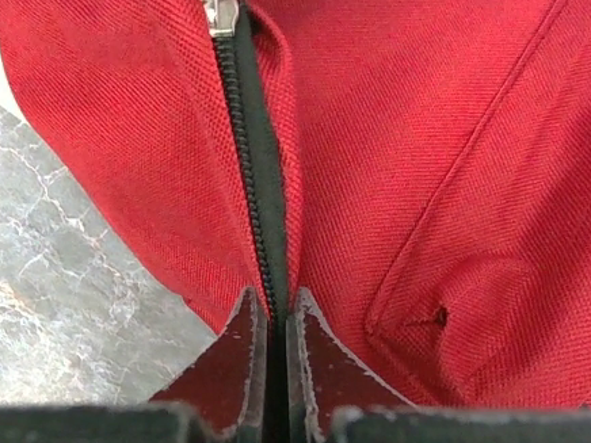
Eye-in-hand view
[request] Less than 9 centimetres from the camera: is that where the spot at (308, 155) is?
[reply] Nope.
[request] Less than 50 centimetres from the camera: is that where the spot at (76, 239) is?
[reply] Yep.
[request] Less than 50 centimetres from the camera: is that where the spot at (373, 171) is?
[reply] Yep.
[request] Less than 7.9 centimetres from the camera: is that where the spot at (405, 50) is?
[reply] Nope.
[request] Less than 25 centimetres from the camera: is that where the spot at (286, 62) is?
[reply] Yep.
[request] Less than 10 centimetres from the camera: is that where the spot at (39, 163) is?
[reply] Nope.
